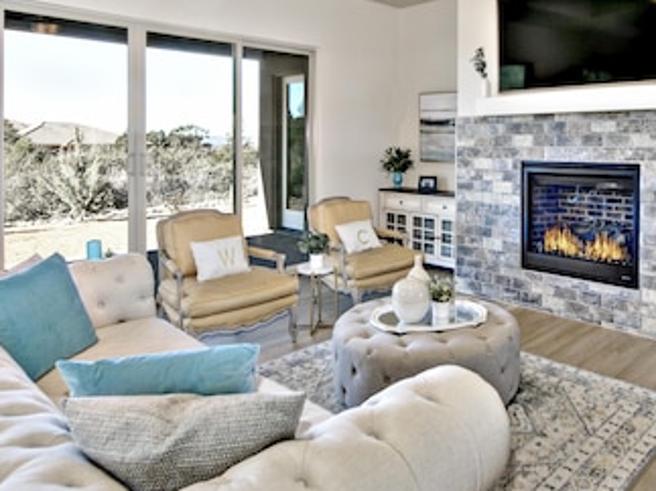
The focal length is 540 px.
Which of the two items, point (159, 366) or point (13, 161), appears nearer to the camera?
point (159, 366)

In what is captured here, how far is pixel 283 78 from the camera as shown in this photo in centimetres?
568

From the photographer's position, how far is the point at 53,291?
2675mm

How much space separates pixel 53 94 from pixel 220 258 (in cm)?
189

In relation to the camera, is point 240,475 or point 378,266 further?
point 378,266

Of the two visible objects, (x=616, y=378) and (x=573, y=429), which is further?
(x=616, y=378)

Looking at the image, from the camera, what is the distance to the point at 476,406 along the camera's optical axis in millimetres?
1389

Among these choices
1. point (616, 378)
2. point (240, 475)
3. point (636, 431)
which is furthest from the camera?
point (616, 378)

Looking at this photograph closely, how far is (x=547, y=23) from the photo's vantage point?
396cm

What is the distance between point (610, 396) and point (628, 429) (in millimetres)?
336

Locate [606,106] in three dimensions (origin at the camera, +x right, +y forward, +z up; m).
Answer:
(2.06, 3.57, 1.03)

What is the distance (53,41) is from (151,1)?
2.60 feet

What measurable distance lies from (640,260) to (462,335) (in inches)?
73.2

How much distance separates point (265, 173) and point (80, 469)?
4.63m

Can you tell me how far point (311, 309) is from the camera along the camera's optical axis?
182 inches

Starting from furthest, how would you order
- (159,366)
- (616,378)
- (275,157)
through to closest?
(275,157) > (616,378) > (159,366)

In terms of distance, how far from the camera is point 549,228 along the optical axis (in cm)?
425

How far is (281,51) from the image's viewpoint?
5.57 m

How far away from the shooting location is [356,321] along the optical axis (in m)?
3.08

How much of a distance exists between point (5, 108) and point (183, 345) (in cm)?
268

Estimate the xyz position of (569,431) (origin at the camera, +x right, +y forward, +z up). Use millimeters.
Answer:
(1188, 2538, -904)

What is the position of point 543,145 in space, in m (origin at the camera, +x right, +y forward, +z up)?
(1.79, 4.13, 0.83)

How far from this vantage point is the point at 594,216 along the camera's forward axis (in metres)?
3.91
